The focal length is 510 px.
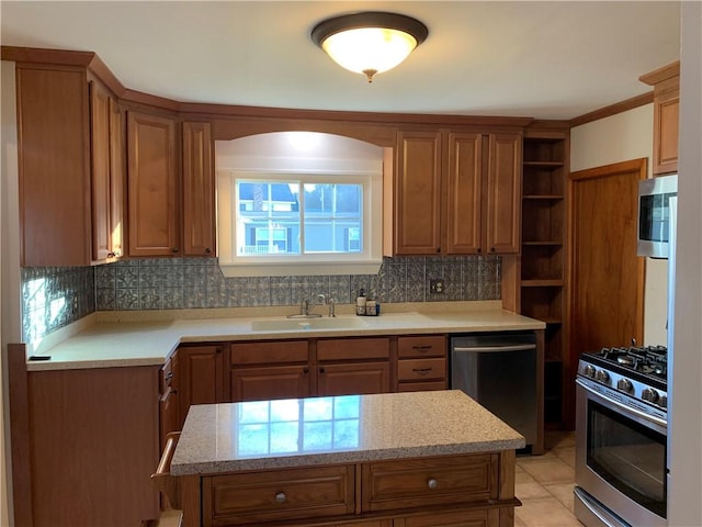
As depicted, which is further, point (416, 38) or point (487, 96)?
point (487, 96)

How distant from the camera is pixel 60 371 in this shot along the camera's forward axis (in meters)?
2.46

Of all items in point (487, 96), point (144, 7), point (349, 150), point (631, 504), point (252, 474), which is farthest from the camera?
point (349, 150)

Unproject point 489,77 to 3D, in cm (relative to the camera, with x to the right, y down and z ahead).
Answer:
(75, -100, 275)

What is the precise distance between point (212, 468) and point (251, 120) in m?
2.59

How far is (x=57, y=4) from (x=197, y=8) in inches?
19.8

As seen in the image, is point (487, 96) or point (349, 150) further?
point (349, 150)

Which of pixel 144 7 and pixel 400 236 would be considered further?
pixel 400 236

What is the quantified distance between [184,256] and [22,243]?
108cm

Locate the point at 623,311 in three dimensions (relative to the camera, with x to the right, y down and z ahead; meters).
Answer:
(1.85, 0.32, 3.46)

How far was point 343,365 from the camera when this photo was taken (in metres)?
3.30

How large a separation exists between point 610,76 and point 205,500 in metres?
2.79

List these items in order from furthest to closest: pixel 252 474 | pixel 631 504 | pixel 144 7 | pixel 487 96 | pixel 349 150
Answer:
pixel 349 150, pixel 487 96, pixel 631 504, pixel 144 7, pixel 252 474

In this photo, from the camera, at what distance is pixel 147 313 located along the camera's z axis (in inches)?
142

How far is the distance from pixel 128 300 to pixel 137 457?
132 centimetres

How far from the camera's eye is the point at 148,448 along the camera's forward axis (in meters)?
2.59

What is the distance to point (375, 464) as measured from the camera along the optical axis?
4.92 feet

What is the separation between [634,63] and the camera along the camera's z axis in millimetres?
2516

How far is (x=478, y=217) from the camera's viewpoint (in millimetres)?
3730

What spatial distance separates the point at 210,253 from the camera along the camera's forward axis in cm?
344

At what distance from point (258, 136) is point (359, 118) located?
28.9 inches

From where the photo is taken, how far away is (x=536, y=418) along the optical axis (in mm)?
3543

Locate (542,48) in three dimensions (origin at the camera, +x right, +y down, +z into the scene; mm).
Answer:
(867, -971, 2311)
